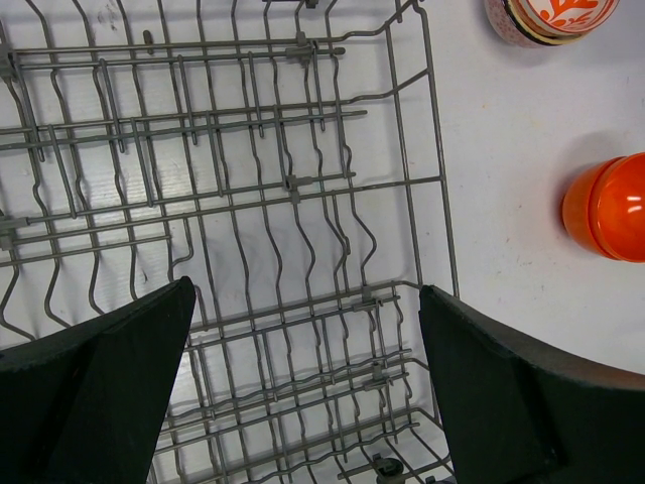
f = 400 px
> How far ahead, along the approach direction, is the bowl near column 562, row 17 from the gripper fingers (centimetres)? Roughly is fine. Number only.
31
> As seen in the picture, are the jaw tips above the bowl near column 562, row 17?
no
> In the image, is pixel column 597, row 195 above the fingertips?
yes
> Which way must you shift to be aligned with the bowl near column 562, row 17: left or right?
right
